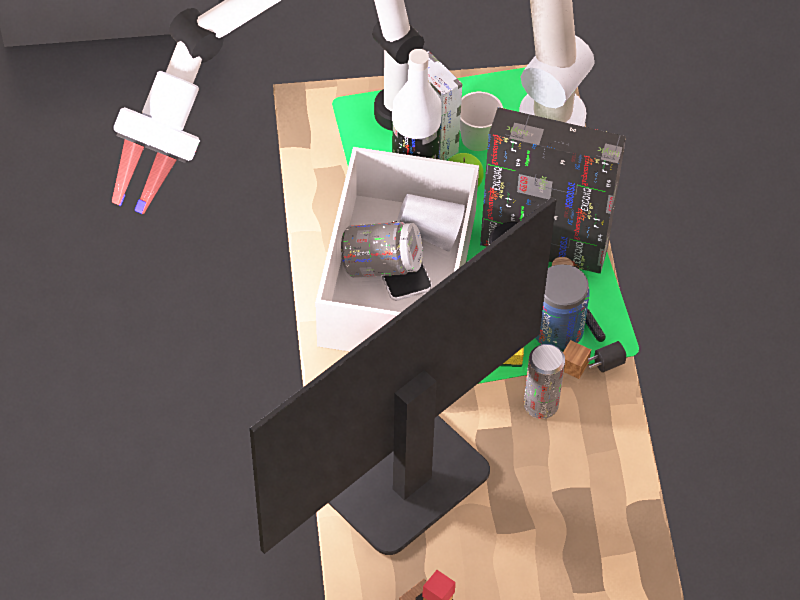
closer one? the surface at (221, 204) / the jar located at (564, 306)
Tell me briefly. The jar located at (564, 306), by the look of it.
From the camera, how far is the surface at (363, 430)? Tell me briefly. 9.4 feet or so.
How far is the surface at (474, 456) from where the picture was taken? Tell me briefly. Around 10.2 feet.
Please give distance of the surface at (409, 302) from the bottle located at (417, 112). Tell me briefly. Close to 1.0 feet.
Report the point-to-point distance between the cube located at (576, 359) and the can located at (544, 381). Answer in a sentence. I'd say 0.4 feet.
Let me know the depth of the cube located at (576, 359). Tell me briefly. Around 10.4 feet.
